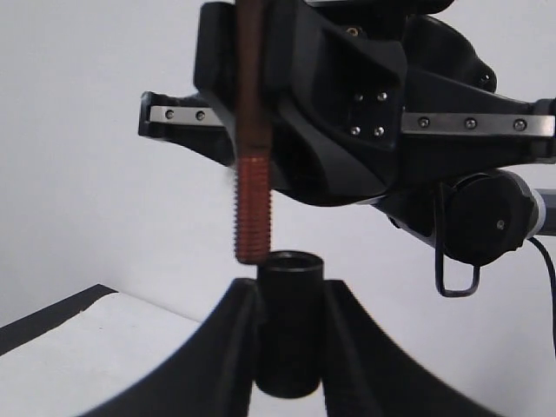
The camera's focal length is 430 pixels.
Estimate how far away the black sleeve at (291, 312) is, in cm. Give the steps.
Actual span ≈ 3.4 cm
Edges: (290, 398), (292, 251)
Apparent span = √((292 - 290)² + (398 - 251)²) = 147 px
Distance = focal length × actual span / apparent span = 430 × 3.4 / 147 = 9.9 cm
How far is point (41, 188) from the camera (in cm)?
84.1
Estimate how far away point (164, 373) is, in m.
0.071
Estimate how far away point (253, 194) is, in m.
0.100
